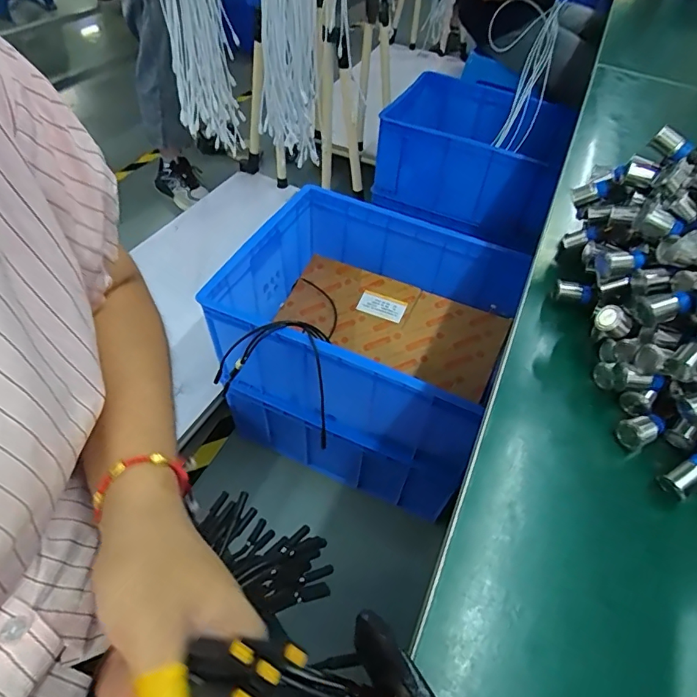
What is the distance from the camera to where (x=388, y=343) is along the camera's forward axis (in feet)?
3.039

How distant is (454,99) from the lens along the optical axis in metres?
1.409

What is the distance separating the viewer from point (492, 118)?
137.5cm

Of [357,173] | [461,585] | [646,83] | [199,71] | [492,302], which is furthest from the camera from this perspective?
[357,173]

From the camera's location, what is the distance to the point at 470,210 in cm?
127.4

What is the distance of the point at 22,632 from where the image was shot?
0.267 m

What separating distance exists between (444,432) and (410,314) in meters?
0.287

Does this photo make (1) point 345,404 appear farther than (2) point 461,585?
Yes

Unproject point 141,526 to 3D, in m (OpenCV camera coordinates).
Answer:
(-0.100, 0.086, 0.233)

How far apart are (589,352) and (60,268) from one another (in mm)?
378

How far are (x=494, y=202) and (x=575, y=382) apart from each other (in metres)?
0.952

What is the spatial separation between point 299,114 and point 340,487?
2.711ft

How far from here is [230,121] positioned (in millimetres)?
1188

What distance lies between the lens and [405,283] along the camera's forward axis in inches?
38.48

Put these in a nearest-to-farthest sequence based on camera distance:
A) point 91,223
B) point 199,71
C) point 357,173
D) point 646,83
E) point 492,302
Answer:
1. point 91,223
2. point 646,83
3. point 492,302
4. point 199,71
5. point 357,173

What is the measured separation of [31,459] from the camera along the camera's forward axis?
229 mm

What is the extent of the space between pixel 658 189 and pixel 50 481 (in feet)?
1.479

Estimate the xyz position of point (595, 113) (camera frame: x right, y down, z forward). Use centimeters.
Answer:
(36.1, -34.3, 67.0)

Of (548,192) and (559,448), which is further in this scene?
(548,192)

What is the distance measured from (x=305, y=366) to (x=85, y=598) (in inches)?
20.22

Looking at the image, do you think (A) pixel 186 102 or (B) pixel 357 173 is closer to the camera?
(A) pixel 186 102

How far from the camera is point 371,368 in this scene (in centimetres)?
71.5

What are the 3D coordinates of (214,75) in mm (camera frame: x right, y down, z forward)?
(-310, -637, 1102)
